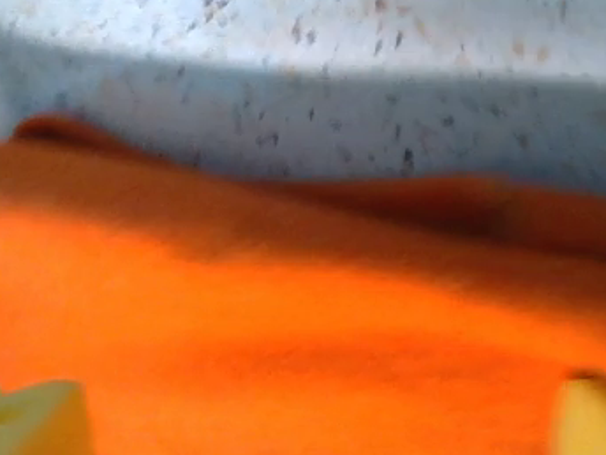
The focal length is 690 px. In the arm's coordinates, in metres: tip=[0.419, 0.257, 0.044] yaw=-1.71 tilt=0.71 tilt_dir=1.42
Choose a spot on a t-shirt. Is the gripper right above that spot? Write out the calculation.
T-shirt: at (330, 311)
Where the gripper would land: (403, 341)
Error right in the image ≈ -0.013 m
Error up in the image ≈ 0.000 m
Image right, in the arm's axes = (cos(yaw), sin(yaw)) = (cos(-1.71), sin(-1.71)) = (-0.139, -0.990)
Image up, in the arm's axes = (-sin(yaw), cos(yaw)) = (0.990, -0.139)
Move = error right · image right + error up · image up = -0.013 · (-0.139, -0.990) + 0.000 · (0.990, -0.139) = (0.002, 0.013) m
Goal = tip + move = (0.419, 0.257) + (0.002, 0.013) = (0.421, 0.270) m
Distance to move = √(0.002² + 0.013²) = 0.013 m
Lined up (within 0.02 m)? 0.013 < 0.02, so yes
